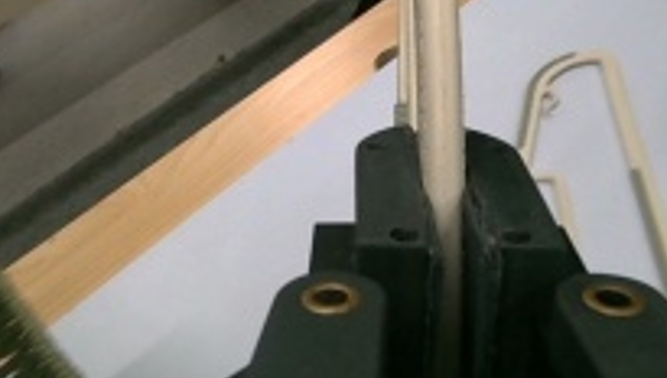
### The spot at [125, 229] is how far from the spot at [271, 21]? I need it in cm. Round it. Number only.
137

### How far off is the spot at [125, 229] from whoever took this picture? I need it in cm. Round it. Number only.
55

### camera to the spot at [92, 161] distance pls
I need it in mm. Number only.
1561

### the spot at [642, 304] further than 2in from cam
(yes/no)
Yes.

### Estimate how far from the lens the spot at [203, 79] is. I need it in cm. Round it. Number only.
171

